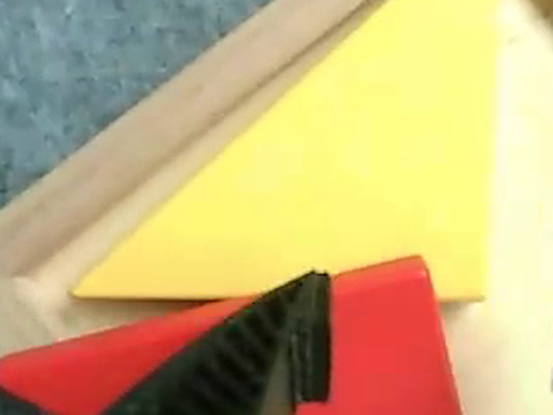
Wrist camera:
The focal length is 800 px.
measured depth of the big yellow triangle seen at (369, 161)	134 mm.
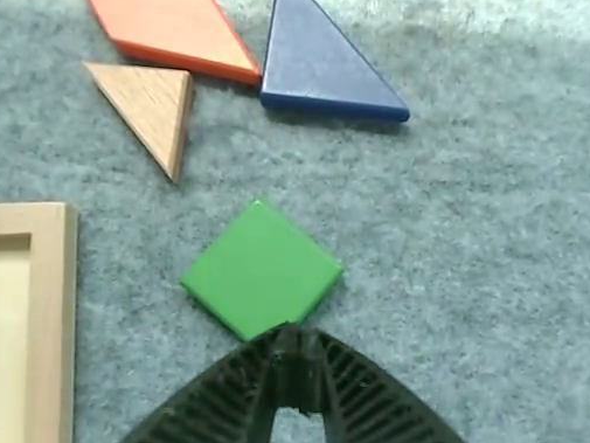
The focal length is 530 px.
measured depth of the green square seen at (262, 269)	158 mm.
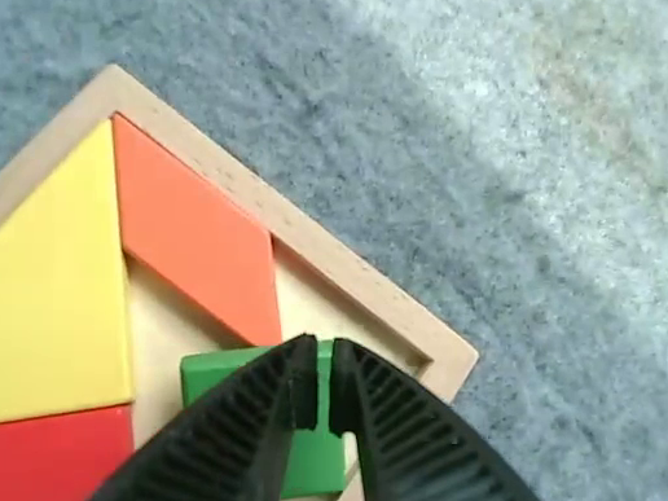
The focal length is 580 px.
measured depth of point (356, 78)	170 mm.
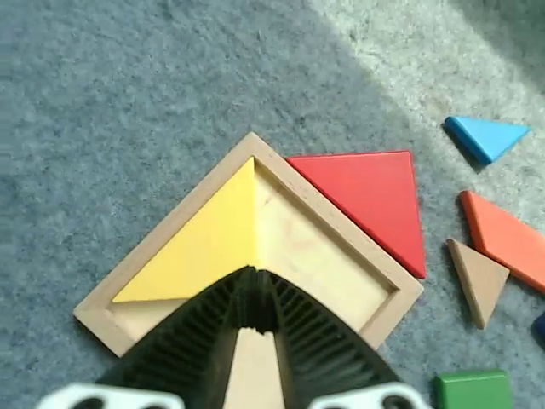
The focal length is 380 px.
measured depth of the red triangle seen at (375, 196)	203 mm.
